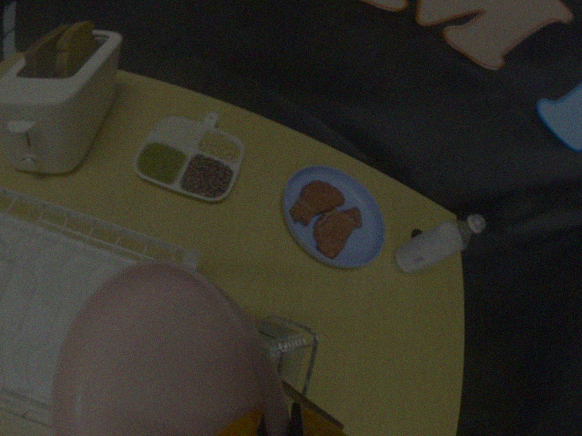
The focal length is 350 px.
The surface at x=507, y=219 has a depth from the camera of 87.9 centimeters.
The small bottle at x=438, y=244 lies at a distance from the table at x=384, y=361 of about 25.2 centimeters.
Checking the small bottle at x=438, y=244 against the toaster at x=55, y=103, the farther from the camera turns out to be the small bottle.
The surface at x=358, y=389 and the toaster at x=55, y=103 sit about 64.1 centimeters from each other.
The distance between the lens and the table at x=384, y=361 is 53.5 centimeters.
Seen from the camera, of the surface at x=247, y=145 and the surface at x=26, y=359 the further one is the surface at x=247, y=145.
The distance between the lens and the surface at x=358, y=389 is 48.7 centimeters.
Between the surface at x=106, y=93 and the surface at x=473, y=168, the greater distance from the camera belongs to the surface at x=473, y=168.
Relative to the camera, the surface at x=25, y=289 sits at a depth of 34.8 centimeters.
